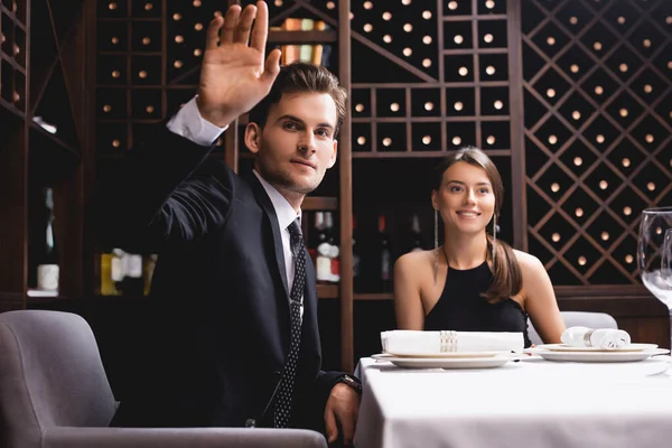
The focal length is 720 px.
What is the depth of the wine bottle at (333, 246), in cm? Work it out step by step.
Opposite edges: (331, 212), (333, 280)
True size ≈ 28.4 cm
Size in pixels = √((333 − 331)² + (280 − 212)²) = 68 px
Distance from the camera = focal length × true size ÷ size in pixels = 720 × 28.4 ÷ 68 = 300.7 cm
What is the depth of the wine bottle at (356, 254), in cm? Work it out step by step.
Opposite edges: (356, 217), (355, 291)
True size ≈ 32.4 cm
Size in pixels = √((356 − 355)² + (291 − 217)²) = 74 px
Distance from the camera = focal length × true size ÷ size in pixels = 720 × 32.4 ÷ 74 = 315.2 cm
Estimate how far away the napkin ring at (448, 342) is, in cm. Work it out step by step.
Opposite edges: (448, 330), (448, 353)
True size ≈ 3.4 cm
Size in pixels = 353 − 330 = 23 px
Distance from the camera = focal length × true size ÷ size in pixels = 720 × 3.4 ÷ 23 = 106.4 cm
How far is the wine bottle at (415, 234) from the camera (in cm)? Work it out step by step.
Opposite edges: (415, 213), (416, 250)
True size ≈ 16.6 cm
Size in pixels = √((416 − 415)² + (250 − 213)²) = 37 px
Distance from the camera = focal length × true size ÷ size in pixels = 720 × 16.6 ÷ 37 = 323.0 cm
